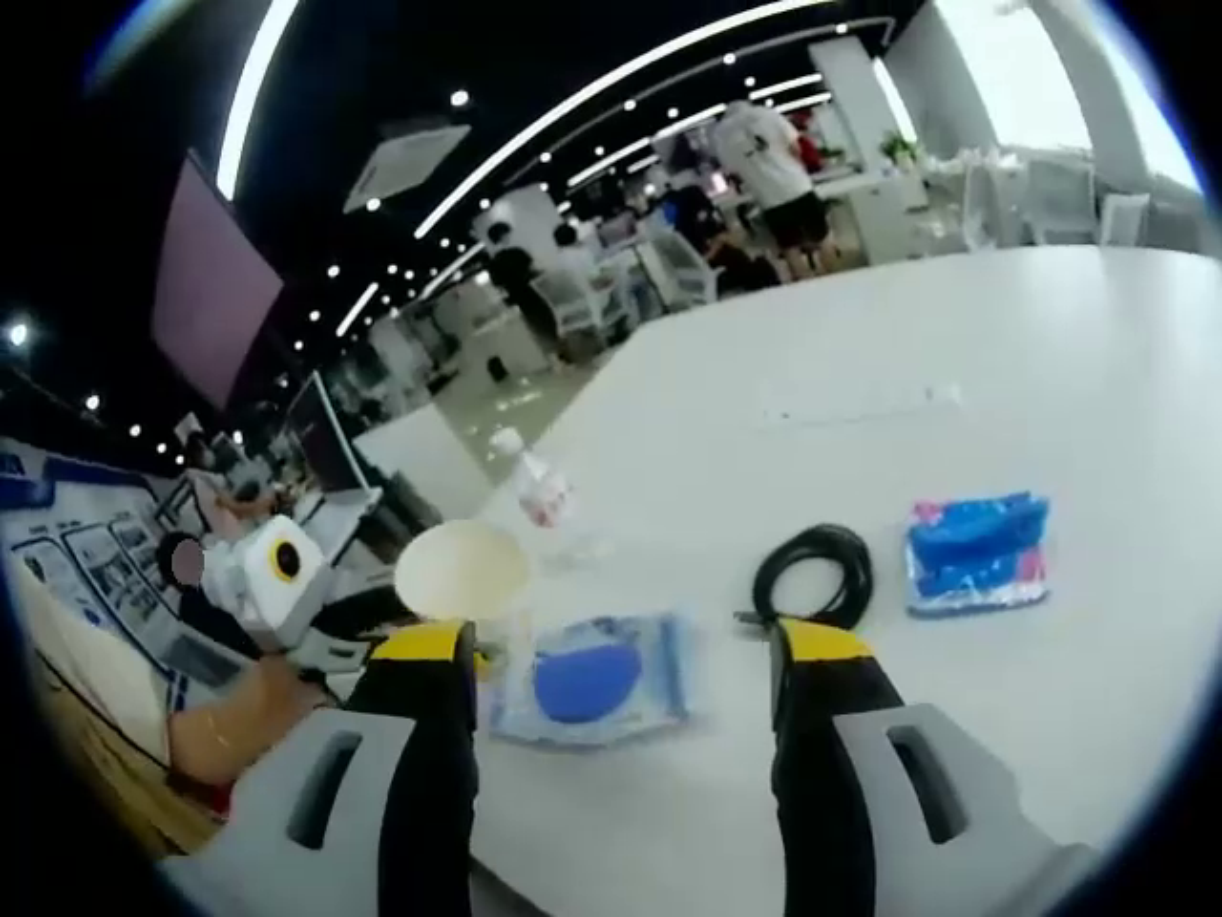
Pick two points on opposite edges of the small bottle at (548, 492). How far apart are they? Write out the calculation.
Physical size ≈ 6.0 cm
Opposite edges: (519, 505), (570, 483)
Size in pixels = √((570 - 519)² + (505 - 483)²) = 56 px
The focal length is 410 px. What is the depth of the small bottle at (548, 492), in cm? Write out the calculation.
Distance = focal length × physical size / size in pixels = 410 × 6.0 / 56 = 43.9 cm
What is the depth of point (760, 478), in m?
0.43
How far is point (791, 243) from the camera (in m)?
2.18
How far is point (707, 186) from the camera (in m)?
2.60
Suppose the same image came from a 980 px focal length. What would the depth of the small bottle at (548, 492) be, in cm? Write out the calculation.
Distance = focal length × physical size / size in pixels = 980 × 6.0 / 56 = 105.0 cm
